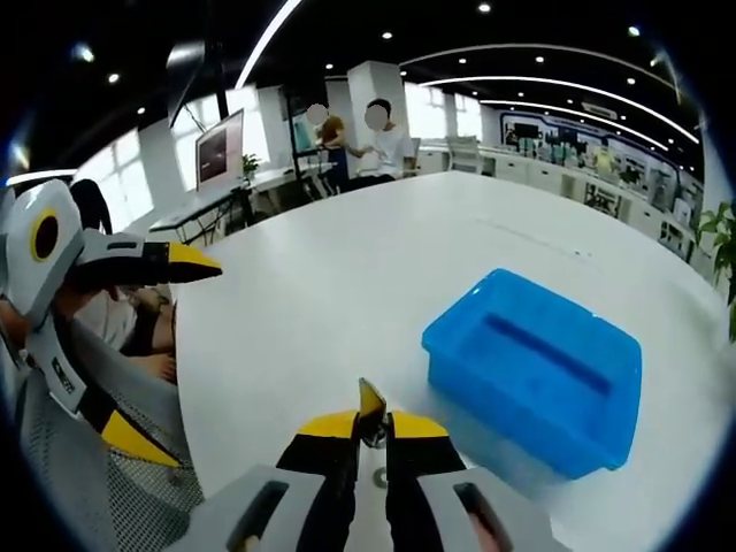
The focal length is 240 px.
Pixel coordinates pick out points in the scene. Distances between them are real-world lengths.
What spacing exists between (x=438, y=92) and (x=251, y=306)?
620.4 centimetres

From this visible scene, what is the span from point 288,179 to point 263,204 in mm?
854

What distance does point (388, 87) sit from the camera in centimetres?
279.2

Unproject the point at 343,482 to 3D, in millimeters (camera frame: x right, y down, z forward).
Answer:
(-8, 54, 53)

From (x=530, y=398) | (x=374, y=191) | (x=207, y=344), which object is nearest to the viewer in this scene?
(x=530, y=398)

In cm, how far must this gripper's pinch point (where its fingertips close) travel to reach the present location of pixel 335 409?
6.6

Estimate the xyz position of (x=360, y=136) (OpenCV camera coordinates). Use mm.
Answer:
(-180, -2526, 3393)

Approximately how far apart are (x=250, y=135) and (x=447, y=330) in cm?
445.3

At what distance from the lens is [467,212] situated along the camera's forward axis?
0.510 m

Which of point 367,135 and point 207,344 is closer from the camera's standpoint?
point 207,344

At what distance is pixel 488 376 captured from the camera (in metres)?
0.126

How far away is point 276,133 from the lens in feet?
10.889

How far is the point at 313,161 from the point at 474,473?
7.892 ft

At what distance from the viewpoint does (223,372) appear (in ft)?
0.686

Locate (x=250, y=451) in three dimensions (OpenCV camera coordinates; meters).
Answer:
(-0.095, 0.125, 0.142)

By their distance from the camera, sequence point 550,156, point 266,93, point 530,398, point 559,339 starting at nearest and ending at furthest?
point 530,398, point 559,339, point 266,93, point 550,156

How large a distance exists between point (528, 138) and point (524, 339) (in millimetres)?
5289

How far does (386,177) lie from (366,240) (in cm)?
176.3

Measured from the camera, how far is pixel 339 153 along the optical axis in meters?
2.196

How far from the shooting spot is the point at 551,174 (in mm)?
1689

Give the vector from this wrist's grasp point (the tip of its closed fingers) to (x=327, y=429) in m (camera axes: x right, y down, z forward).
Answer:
(-0.021, -0.009, -0.044)

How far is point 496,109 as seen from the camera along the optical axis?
4.375m

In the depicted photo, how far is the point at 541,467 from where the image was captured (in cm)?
10.5

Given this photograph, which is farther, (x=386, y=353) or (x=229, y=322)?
(x=229, y=322)

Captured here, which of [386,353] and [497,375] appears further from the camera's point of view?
[386,353]

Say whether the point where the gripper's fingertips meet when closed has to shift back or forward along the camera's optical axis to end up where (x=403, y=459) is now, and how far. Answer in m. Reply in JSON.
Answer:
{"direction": "back", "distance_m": 0.063}

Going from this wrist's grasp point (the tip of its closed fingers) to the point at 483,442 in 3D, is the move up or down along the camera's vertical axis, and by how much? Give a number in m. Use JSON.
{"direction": "down", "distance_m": 0.046}
